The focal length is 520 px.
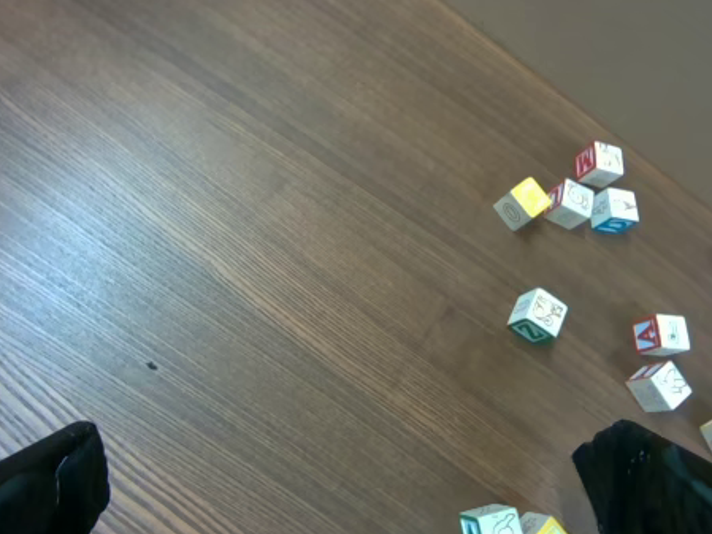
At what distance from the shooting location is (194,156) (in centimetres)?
40.2

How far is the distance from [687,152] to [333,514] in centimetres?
48.6

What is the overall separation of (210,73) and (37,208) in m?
0.175

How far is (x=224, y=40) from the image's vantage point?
0.448 metres

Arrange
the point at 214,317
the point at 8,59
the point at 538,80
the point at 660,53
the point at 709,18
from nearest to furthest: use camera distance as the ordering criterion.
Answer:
the point at 214,317 → the point at 8,59 → the point at 709,18 → the point at 660,53 → the point at 538,80

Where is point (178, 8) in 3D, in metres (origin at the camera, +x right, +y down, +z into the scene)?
(-0.155, -0.226, 0.447)

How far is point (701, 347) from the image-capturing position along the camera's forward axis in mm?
475

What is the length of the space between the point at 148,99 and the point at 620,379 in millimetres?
456

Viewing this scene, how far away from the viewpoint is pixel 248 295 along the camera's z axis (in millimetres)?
375

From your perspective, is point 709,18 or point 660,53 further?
point 660,53

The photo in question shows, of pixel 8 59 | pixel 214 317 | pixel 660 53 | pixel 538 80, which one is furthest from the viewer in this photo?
pixel 538 80

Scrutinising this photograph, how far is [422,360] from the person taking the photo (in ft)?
1.295

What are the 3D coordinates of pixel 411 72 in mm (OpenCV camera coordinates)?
(53, -188, 495)

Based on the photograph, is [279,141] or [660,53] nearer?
[279,141]

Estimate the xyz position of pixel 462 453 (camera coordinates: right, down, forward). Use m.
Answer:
(0.078, 0.138, 0.378)

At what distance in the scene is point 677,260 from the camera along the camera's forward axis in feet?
1.660

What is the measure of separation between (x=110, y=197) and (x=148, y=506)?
0.697 ft

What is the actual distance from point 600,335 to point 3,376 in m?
0.452

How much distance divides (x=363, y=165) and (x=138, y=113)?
0.184 metres

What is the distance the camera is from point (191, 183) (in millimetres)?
393

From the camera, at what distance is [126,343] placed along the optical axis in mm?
341

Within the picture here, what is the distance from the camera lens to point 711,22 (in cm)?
42.6

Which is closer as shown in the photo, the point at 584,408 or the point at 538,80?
the point at 584,408
